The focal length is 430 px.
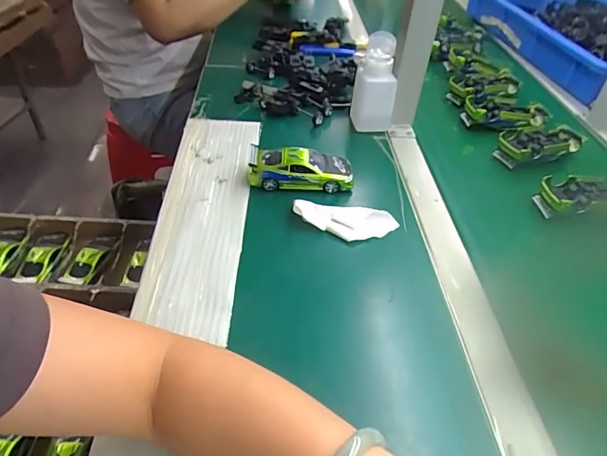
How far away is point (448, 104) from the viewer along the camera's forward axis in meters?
0.768

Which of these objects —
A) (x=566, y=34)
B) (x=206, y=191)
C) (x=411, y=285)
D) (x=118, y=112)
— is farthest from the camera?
(x=118, y=112)

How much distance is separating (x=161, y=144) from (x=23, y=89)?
3.957 feet

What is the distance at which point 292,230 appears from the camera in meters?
0.511

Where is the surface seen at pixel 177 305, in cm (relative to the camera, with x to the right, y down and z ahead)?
(-11.6, 7.1, 40.1)

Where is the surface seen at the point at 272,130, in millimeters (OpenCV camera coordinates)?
(-50, -154, 690)

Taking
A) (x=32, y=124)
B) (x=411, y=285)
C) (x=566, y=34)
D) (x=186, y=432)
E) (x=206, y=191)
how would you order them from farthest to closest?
(x=32, y=124)
(x=566, y=34)
(x=206, y=191)
(x=411, y=285)
(x=186, y=432)

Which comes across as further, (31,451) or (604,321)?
(604,321)

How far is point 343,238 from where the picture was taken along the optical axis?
483 millimetres

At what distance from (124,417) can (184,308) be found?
138 millimetres

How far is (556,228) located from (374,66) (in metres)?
0.334

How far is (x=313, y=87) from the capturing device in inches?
27.72

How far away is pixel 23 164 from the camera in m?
1.911

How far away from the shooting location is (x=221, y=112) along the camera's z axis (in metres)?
0.740

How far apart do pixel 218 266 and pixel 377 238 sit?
0.176 meters

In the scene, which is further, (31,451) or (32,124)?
(32,124)

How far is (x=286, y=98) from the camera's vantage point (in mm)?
693

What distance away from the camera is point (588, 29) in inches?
31.64

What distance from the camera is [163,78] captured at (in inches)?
42.49

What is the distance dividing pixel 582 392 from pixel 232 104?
65.4 centimetres

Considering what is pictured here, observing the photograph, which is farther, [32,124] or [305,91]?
[32,124]

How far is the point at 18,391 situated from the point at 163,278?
210 mm

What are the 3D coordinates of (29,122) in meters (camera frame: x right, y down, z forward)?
(-1.183, -0.457, 1.875)
